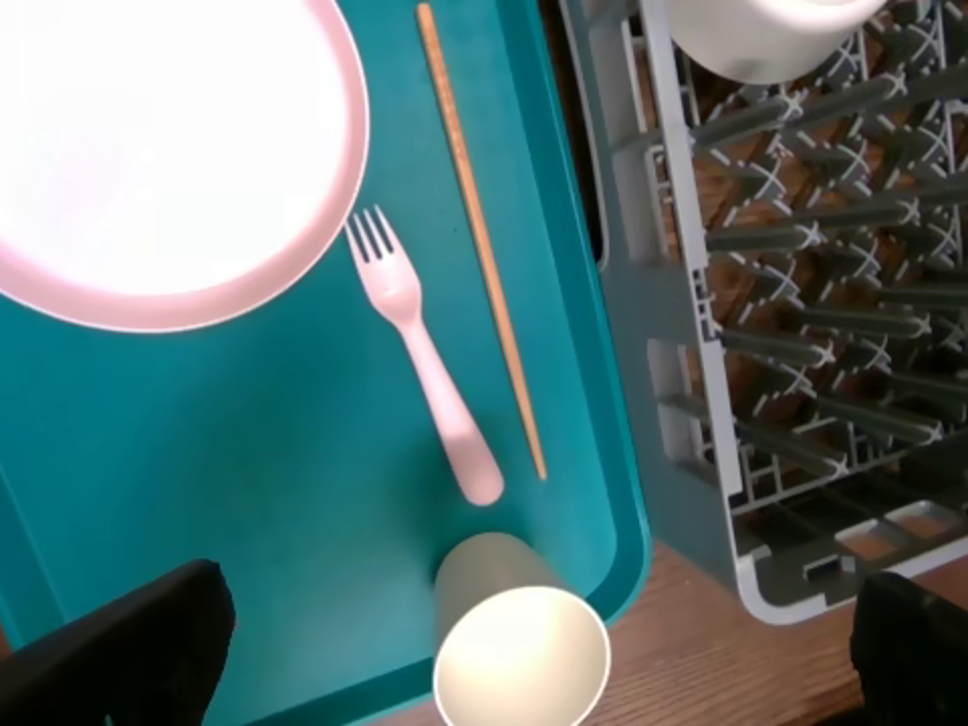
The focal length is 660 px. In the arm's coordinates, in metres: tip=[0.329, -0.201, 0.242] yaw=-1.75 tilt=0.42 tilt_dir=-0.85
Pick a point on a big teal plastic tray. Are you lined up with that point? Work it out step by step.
Big teal plastic tray: pixel (202, 485)
Where the gripper would land: (412, 370)
Offset right in the picture ≈ -0.099 m
Offset up in the picture ≈ -0.054 m
Picture right, in the arm's axes = (cos(yaw), sin(yaw)) = (cos(-1.75), sin(-1.75)) = (-0.178, -0.984)
Picture up, in the arm's axes = (-sin(yaw), cos(yaw)) = (0.984, -0.178)
Move = offset right * picture right + offset up * picture up = -0.099 * (-0.178, -0.984) + (-0.054) * (0.984, -0.178) = (-0.036, 0.107) m
New position = tip + move = (0.329, -0.201) + (-0.036, 0.107) = (0.293, -0.094) m
Distance to move = sqrt((-0.036)^2 + 0.107^2) = 0.113 m
Lined up (within 0.02 m)? 0.113 >= 0.02, so no
